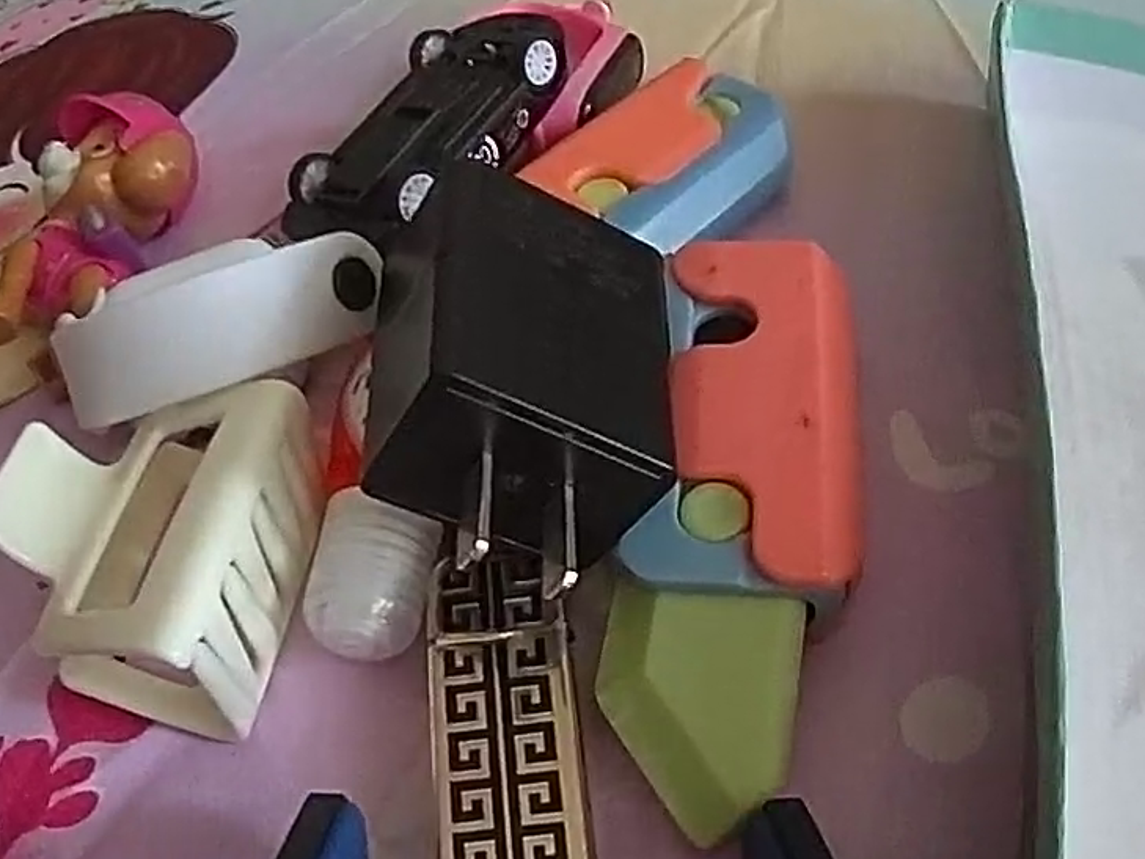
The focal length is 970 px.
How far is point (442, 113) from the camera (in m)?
0.179
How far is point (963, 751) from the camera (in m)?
0.129
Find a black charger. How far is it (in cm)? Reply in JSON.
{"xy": [530, 338], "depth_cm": 12.6}
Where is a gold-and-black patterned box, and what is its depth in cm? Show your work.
Location: (522, 809)
Edges: (438, 837), (588, 820)
Apparent size = sqrt((588 - 438)^2 + (837 - 820)^2) = 151 px
True size: about 1.9 cm
Depth = focal length * true size / apparent size = 970 * 1.9 / 151 = 12.2 cm
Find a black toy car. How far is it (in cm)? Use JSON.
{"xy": [451, 118], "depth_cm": 17.9}
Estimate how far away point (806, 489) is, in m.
0.137
